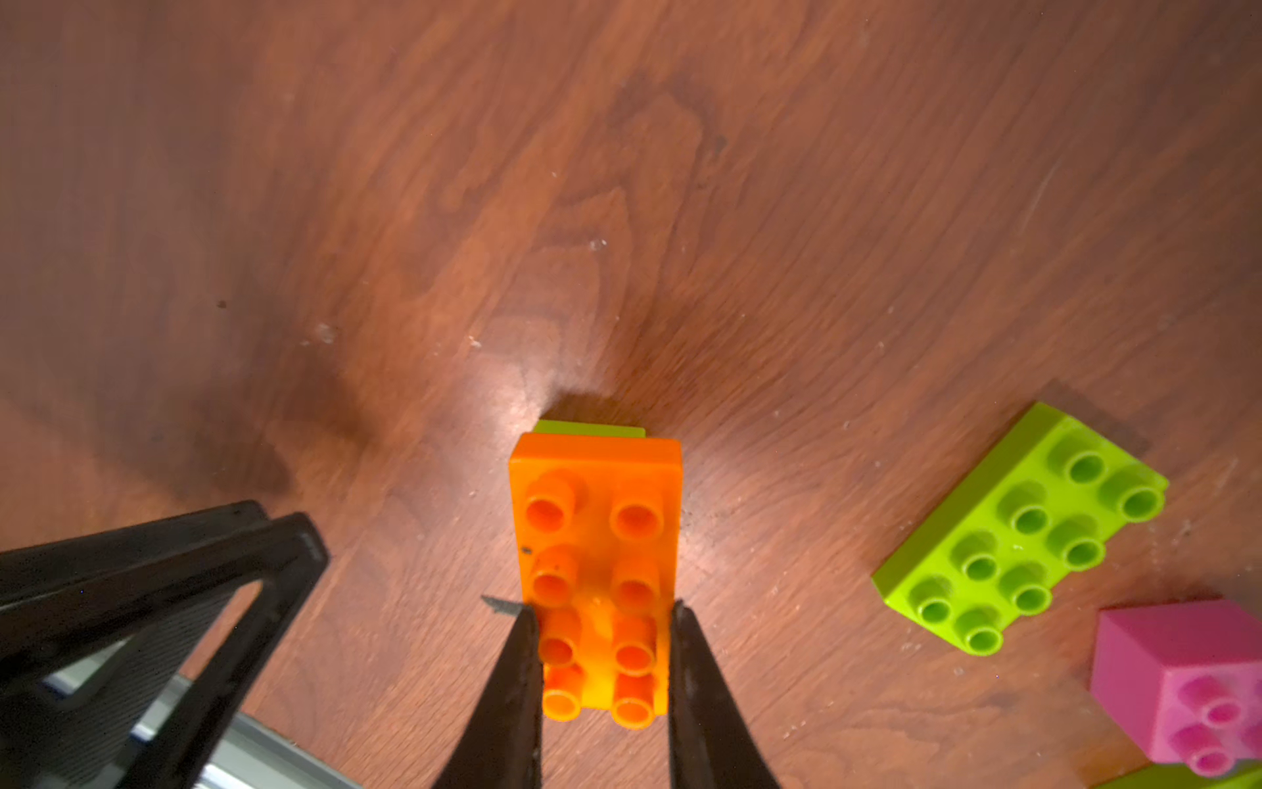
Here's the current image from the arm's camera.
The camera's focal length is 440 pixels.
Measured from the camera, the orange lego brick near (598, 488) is 0.085 m away.
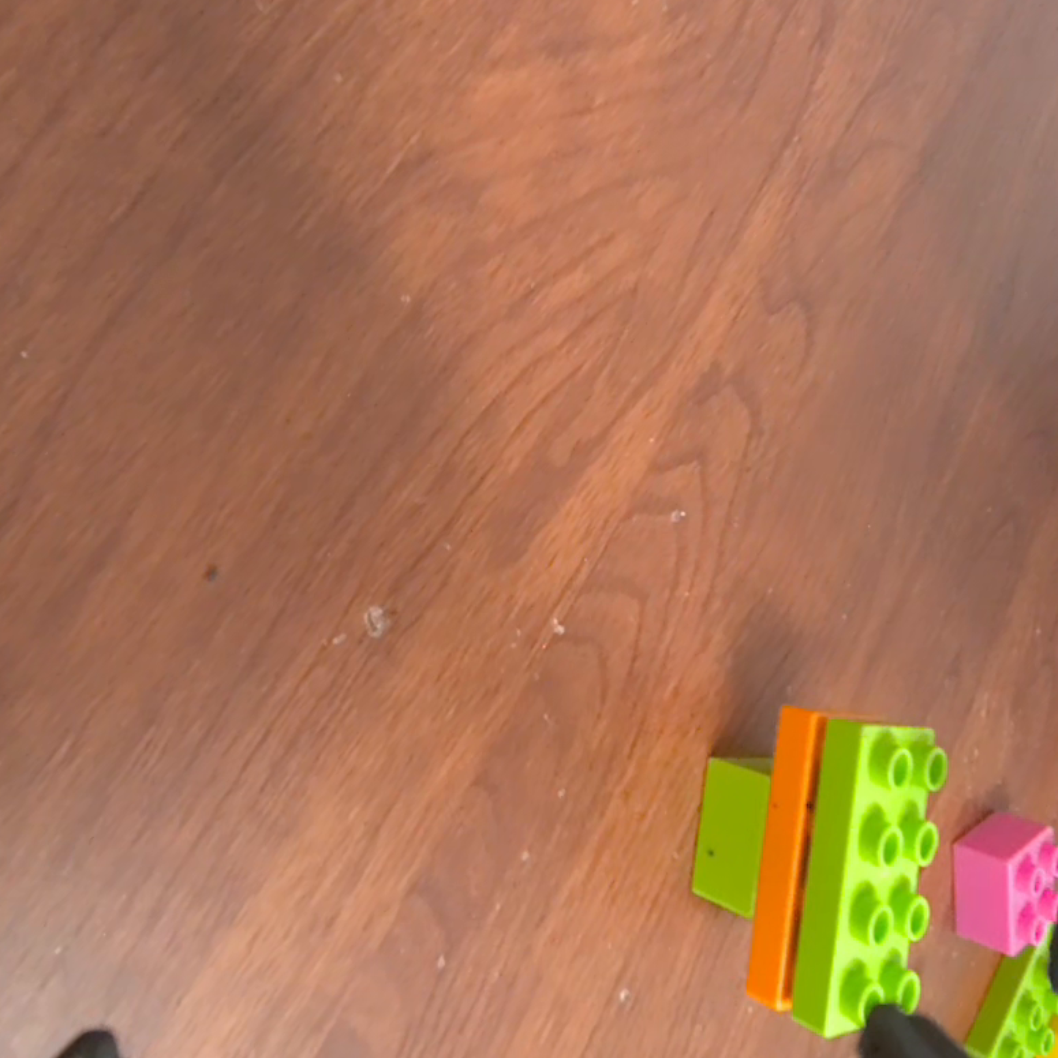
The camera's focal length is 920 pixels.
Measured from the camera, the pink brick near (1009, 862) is 0.293 m away.
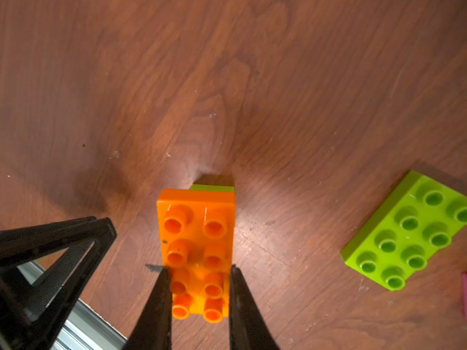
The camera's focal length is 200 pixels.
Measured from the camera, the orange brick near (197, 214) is 0.085 m away.
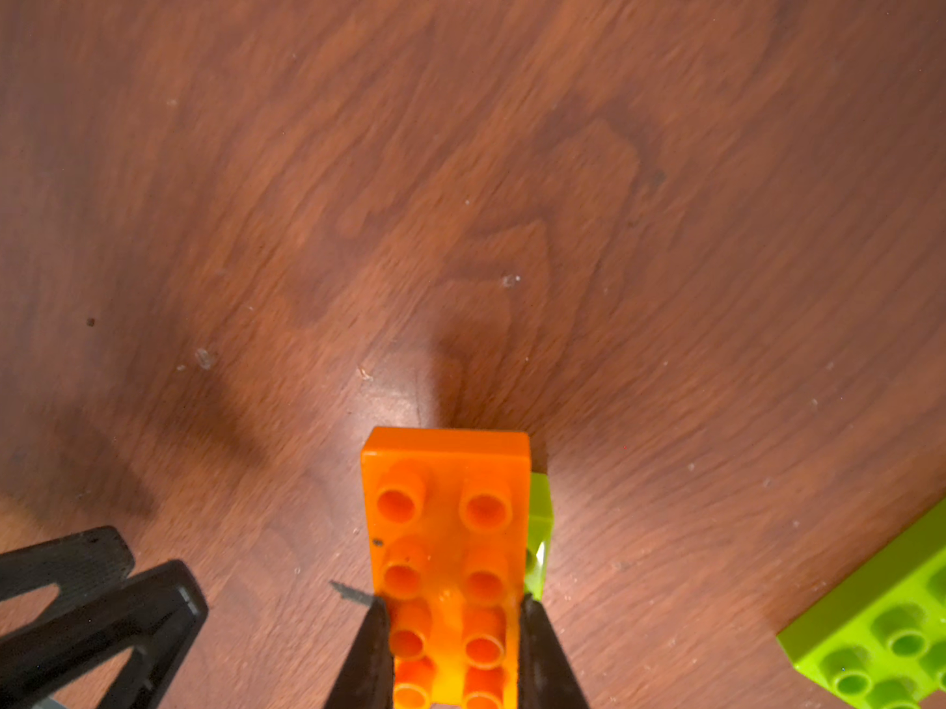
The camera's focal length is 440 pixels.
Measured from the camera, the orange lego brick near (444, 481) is 0.083 m away.
